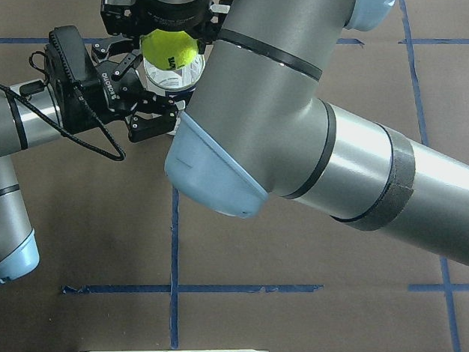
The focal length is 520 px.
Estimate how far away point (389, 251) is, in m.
0.78
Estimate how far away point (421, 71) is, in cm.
88.3
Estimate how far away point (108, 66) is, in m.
0.65
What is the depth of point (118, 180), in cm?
81.4
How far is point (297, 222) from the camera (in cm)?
79.1
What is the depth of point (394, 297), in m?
0.76
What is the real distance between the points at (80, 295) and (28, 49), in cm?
40.6
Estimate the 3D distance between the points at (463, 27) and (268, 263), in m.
0.53
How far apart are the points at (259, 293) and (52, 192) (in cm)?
34.4
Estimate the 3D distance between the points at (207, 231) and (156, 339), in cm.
16.5
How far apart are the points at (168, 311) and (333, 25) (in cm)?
55.0
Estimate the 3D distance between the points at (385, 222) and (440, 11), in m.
0.68
